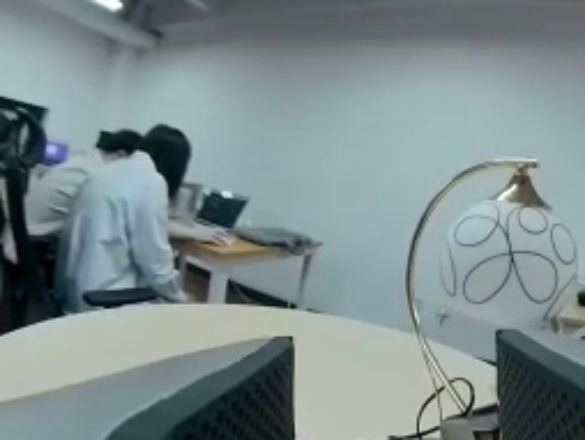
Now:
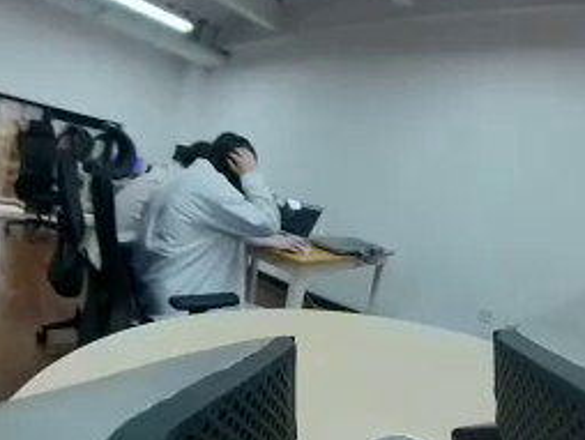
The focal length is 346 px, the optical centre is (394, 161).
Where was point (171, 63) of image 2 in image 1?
[101, 43]
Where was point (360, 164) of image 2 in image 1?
[291, 152]
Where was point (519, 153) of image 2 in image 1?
[450, 143]
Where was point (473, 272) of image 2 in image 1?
[403, 262]
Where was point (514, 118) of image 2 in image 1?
[446, 109]
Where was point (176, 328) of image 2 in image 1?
[78, 324]
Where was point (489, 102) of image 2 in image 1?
[422, 92]
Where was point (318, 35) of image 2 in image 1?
[253, 18]
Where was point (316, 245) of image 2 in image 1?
[240, 236]
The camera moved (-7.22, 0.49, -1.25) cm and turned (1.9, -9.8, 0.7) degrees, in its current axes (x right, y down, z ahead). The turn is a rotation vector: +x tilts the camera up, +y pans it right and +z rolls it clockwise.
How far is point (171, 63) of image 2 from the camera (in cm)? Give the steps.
Match in image 1: (101, 43)
Lens distortion: too large to triangulate
Depth by eye ≈ 424.8 cm
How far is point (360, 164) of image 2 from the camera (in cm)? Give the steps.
Match in image 1: (291, 152)
Lens distortion: small
Corrected for the turn = (291, 152) rotated by (-1.9, 9.8, -0.7) degrees = (353, 164)
Shift in x = 353 - 360 = -7 px, too small to triangulate
Depth by eye ≈ 292.6 cm
